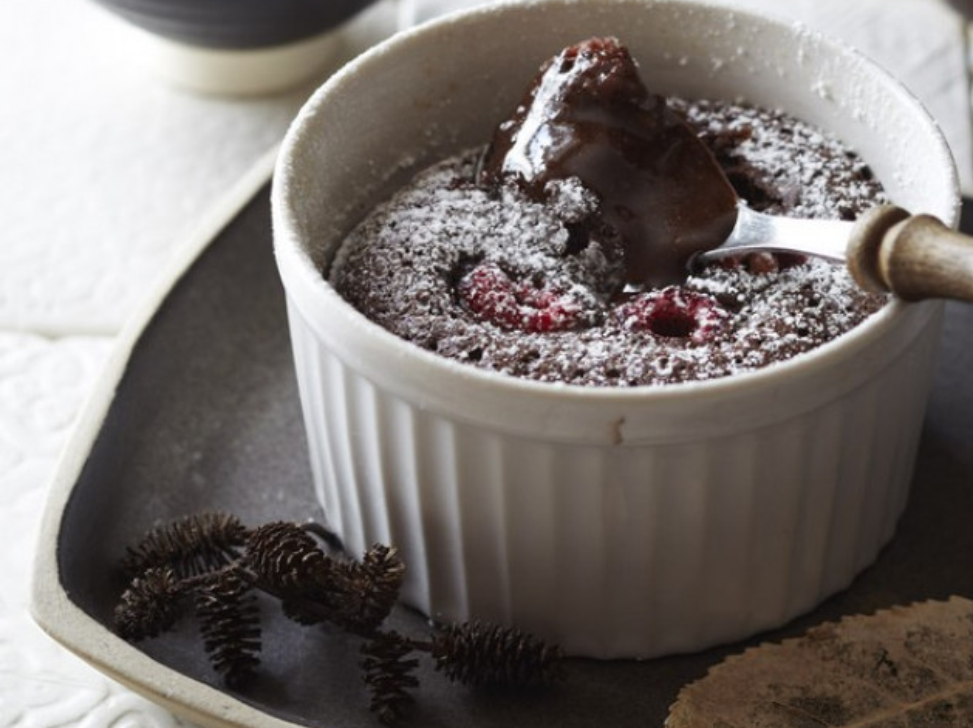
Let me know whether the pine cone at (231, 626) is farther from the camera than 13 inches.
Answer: Yep
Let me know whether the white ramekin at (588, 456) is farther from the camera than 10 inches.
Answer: Yep
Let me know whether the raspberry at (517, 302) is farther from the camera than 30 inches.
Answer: Nope
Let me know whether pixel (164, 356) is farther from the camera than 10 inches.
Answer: Yep
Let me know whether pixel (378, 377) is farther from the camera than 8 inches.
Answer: Yep
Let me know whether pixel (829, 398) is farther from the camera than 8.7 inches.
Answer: Yep
